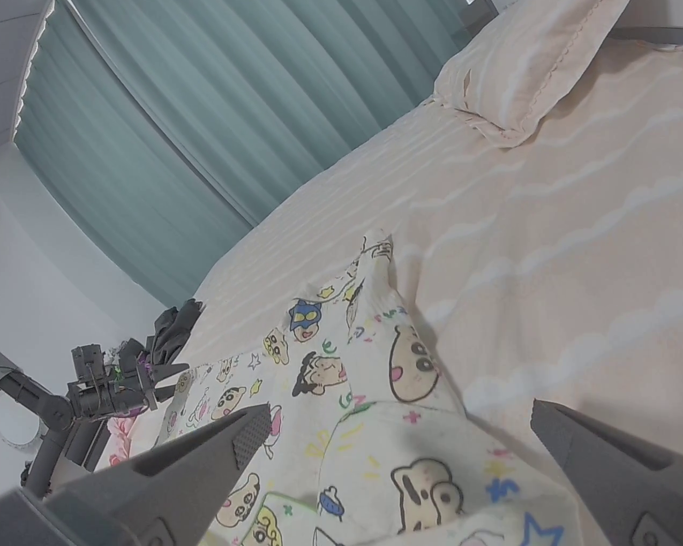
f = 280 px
Q1. Depth reading at the spot at pixel (x=171, y=197) in inches? Digits only.
A1. 71.4

Q2. Depth reading at the spot at pixel (x=308, y=493) in inches? Digits only.
A2. 6.0

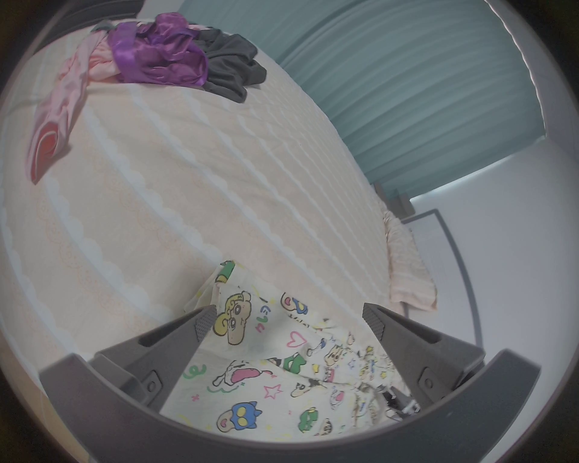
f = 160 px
Q3. Depth reading at the spot at pixel (x=333, y=184) in inches? Digits only.
A3. 19.0

Q4. Depth reading at the spot at pixel (x=360, y=298) in inches? Digits only.
A4. 14.7

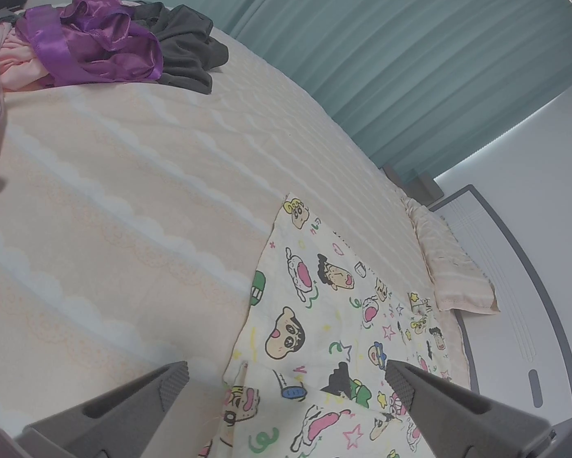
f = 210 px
Q5. Depth reading at the spot at pixel (x=137, y=310) in inches? Digits only.
A5. 4.4

Q6. Depth reading at the spot at pixel (x=214, y=263) in inches? Digits only.
A6. 6.6

